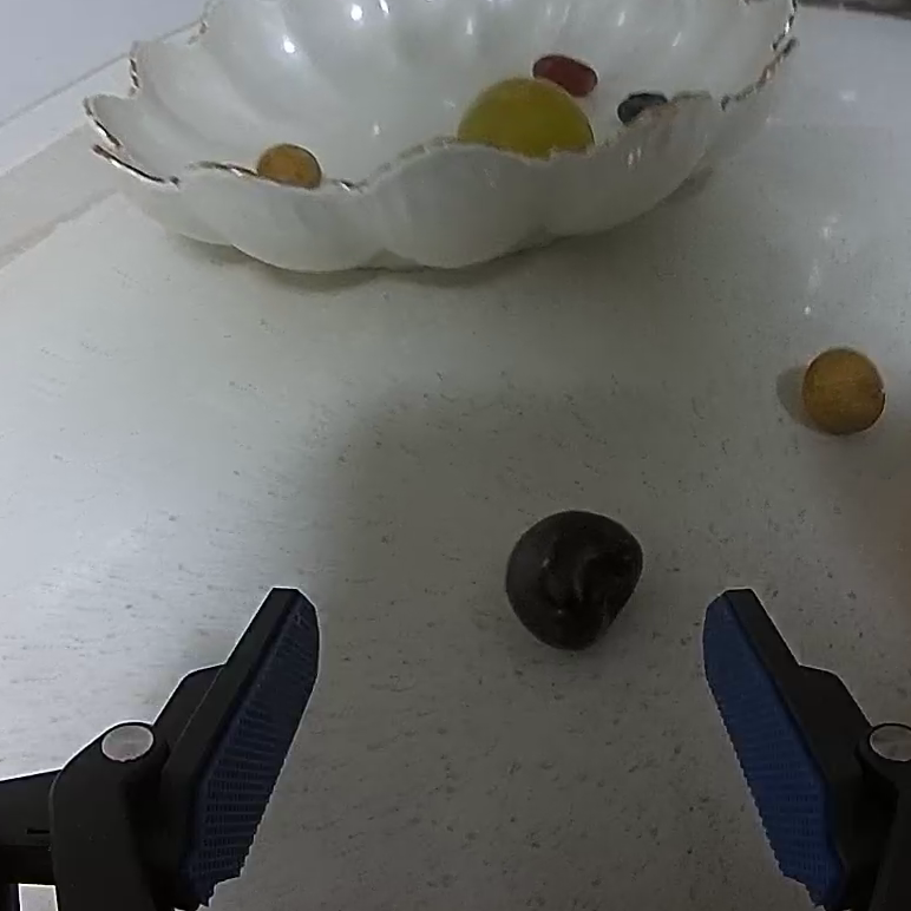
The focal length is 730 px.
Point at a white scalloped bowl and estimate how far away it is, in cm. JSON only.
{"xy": [356, 66], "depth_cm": 35.1}
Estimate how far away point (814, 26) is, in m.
0.408
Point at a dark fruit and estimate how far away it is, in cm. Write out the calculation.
Position in the image: (574, 568)
Edges: (529, 631), (610, 518)
Apparent span = √((610 - 529)² + (631 - 518)²) = 139 px
Real span ≈ 2.9 cm
Distance from the camera = focal length × real span / apparent span = 730 × 2.9 / 139 = 15.2 cm
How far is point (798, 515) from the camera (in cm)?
17.3
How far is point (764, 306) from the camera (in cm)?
22.5
